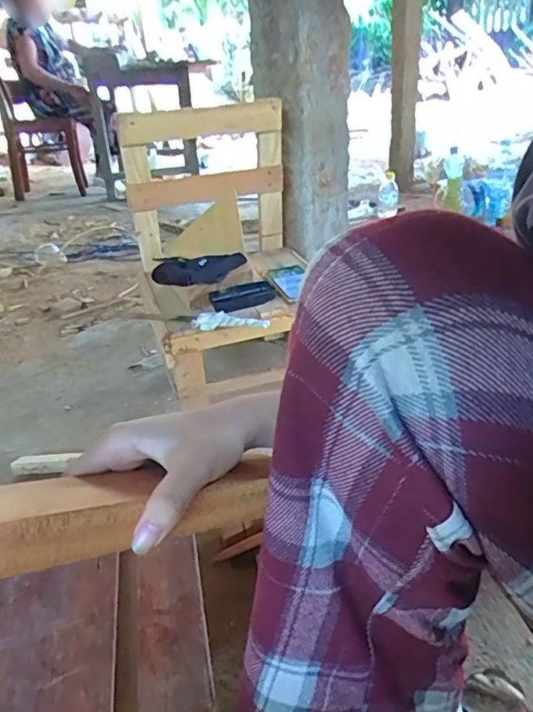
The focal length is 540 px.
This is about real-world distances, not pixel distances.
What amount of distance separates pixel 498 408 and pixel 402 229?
0.09 metres

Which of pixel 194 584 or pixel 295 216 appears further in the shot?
pixel 295 216

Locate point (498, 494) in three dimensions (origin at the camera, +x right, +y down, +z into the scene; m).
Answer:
(0.108, 0.065, 0.250)

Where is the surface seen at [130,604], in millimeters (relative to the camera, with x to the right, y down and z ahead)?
(-117, 215, 463)

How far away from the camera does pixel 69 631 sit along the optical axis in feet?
1.46

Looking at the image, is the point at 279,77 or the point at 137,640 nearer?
the point at 137,640

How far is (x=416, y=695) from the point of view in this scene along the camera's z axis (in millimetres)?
398

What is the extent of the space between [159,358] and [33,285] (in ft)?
2.84

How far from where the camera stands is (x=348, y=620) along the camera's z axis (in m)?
0.35

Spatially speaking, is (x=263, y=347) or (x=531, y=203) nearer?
(x=531, y=203)

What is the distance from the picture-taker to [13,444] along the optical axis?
101.1 centimetres

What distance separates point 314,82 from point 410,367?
38.23 inches

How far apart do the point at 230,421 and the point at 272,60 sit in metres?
0.94

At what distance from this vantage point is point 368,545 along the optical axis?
298mm

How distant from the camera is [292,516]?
306mm

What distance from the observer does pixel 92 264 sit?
2.06 m

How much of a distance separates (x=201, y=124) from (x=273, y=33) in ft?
0.82

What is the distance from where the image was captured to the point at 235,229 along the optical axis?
41.03 inches

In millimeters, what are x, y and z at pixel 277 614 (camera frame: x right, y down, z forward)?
(7, 162, 335)

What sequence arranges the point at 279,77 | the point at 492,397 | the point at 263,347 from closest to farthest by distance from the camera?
the point at 492,397
the point at 279,77
the point at 263,347

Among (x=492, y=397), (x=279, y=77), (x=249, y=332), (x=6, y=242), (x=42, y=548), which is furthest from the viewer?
(x=6, y=242)

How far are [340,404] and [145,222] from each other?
0.84 metres

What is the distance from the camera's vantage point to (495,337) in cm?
23.2
